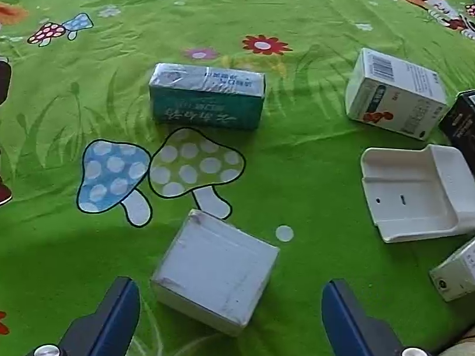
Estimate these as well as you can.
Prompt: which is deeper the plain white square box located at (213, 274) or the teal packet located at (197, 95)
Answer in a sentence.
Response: The teal packet is farther.

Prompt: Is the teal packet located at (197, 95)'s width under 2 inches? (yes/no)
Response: Yes

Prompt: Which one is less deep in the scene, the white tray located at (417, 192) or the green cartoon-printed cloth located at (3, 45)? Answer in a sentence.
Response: The white tray is closer.

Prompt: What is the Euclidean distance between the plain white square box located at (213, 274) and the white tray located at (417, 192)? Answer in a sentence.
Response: It comes to 6.2 inches.

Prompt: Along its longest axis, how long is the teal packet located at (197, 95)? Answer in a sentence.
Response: I'd guess 2.7 inches.

